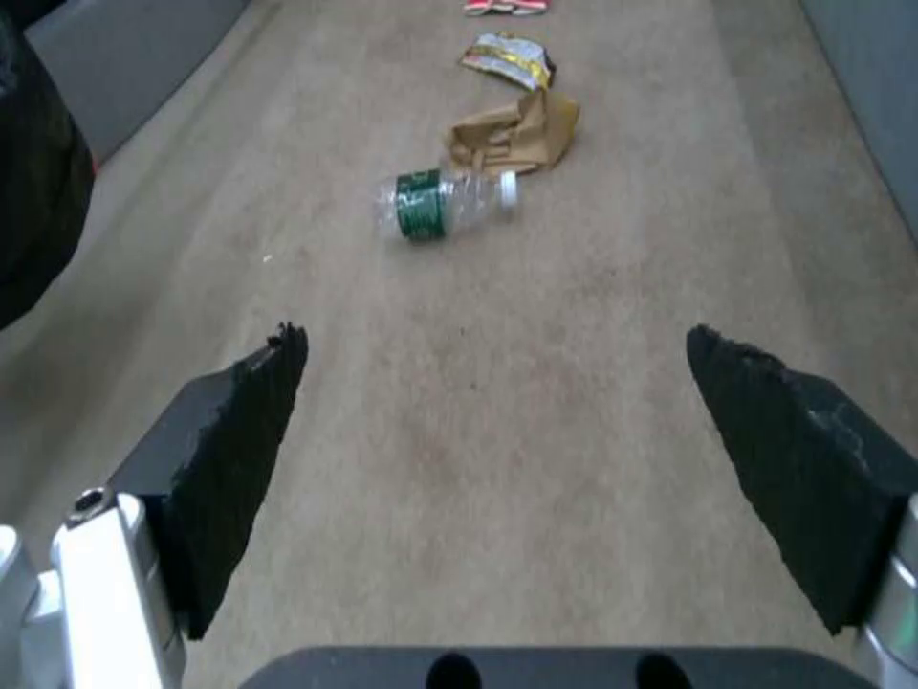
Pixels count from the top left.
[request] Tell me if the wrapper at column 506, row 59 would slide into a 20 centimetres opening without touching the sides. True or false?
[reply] true
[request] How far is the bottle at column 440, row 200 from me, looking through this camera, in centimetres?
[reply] 55.1
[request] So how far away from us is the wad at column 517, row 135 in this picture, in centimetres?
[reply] 60.3
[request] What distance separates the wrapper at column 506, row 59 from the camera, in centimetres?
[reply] 75.6
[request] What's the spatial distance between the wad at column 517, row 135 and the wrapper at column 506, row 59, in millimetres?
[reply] 211
